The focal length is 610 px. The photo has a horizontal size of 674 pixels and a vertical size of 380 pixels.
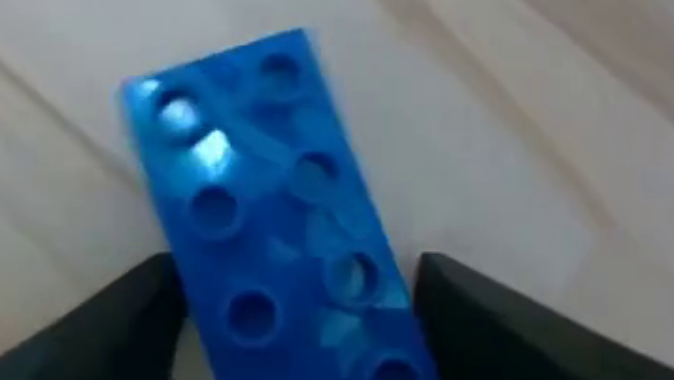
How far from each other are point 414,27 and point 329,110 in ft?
0.117

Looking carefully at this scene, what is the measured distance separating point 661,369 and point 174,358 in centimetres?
6.9

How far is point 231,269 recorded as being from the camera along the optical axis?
0.283 feet

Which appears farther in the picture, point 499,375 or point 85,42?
point 85,42

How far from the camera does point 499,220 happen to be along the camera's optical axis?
11.8cm

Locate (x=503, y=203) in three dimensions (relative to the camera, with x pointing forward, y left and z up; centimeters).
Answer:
(11.8, -2.9, -0.2)

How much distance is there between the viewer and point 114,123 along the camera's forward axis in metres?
0.104

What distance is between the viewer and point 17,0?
102mm

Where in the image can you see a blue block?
[276,259]

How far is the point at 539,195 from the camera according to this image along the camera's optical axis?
0.394ft

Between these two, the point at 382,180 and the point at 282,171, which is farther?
the point at 382,180

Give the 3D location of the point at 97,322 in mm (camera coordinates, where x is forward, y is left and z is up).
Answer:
(74, 30, -17)

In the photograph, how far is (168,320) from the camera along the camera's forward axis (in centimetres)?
9.5

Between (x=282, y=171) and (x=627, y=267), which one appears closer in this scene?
(x=282, y=171)

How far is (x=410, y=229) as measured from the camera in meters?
0.114

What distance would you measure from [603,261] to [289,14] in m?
0.073

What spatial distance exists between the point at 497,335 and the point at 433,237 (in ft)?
0.109

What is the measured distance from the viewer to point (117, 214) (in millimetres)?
102
